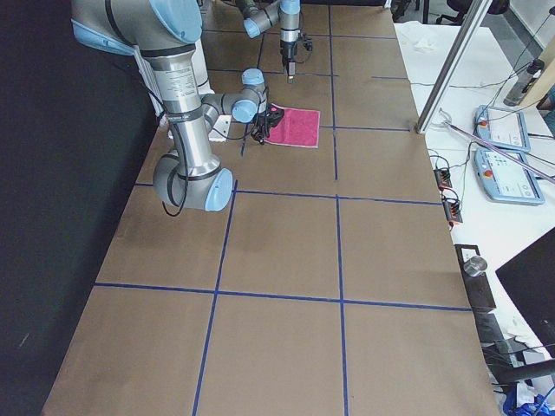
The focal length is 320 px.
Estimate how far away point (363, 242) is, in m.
1.130
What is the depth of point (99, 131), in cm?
113.4
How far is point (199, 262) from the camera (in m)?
1.084
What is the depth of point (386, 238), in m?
1.136
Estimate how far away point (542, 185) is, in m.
1.388
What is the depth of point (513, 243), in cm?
123.8
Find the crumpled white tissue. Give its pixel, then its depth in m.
(426, 46), 2.032 m
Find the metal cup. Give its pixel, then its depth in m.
(474, 266), 1.085 m
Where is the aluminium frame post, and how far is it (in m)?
(448, 74), 1.191 m
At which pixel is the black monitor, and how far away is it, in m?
(530, 275), 0.878 m
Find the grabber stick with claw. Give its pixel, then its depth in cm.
(449, 124), 162.7 cm
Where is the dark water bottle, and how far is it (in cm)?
(535, 68), 156.6 cm
